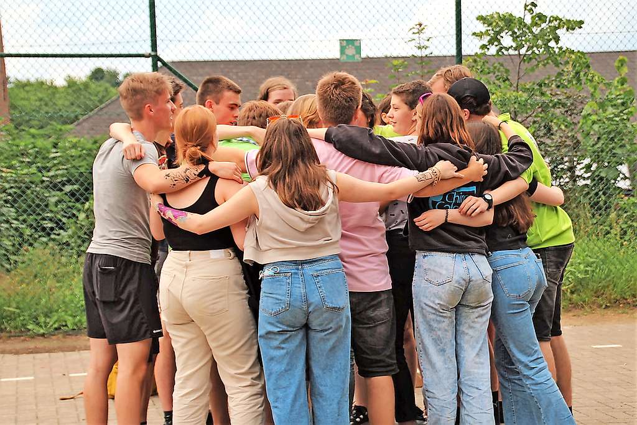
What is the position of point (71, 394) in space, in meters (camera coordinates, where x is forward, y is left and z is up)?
(5.38, 1.84, -1.35)

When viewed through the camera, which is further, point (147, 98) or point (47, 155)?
point (47, 155)

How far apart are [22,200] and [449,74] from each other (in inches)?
175

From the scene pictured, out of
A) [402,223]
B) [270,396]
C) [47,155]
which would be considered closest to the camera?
[270,396]

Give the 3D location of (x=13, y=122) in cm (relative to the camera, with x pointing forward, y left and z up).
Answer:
(696, 293, 86)

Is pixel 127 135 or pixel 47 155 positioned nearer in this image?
pixel 127 135

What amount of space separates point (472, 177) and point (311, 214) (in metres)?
0.86

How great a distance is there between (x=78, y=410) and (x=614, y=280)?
5.64m

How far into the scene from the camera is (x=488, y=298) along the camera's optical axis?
3.59 meters

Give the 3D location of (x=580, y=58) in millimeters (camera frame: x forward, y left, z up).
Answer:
(7520, -2727, 1604)

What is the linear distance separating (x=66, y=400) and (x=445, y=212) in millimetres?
3266

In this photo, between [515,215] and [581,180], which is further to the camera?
[581,180]

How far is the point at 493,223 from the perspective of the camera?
12.4 ft

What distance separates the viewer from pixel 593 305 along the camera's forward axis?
25.3 feet

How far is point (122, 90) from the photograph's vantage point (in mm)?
3879

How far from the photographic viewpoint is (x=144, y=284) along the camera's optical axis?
12.4ft

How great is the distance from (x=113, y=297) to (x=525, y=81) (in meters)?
5.39

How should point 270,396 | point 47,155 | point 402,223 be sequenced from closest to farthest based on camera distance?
point 270,396 → point 402,223 → point 47,155

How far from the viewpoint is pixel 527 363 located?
3.71 meters

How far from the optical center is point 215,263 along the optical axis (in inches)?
134

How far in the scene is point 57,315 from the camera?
278 inches

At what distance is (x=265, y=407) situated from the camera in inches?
154

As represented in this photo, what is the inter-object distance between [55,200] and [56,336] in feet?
4.33
